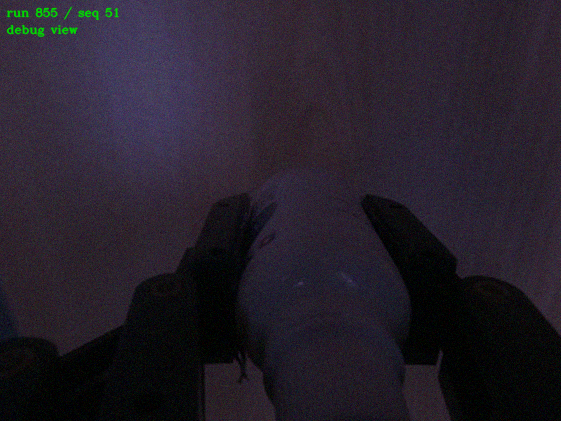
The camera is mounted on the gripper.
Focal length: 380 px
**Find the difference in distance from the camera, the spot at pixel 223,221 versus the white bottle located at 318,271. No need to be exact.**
22 millimetres farther.

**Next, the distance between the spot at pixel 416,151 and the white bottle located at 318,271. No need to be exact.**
They're about 83 millimetres apart.

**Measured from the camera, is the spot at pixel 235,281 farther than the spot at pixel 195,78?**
no

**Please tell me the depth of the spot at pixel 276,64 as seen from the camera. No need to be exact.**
It's 119 millimetres away.

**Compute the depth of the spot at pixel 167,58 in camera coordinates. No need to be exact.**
Close to 117 millimetres.

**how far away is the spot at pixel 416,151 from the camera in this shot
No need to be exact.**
133 millimetres or so.

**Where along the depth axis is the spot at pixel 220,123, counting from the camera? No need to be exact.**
The camera is 126 millimetres from the spot at pixel 220,123.

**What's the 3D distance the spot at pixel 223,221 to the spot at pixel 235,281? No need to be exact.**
Around 17 millimetres, point to point.

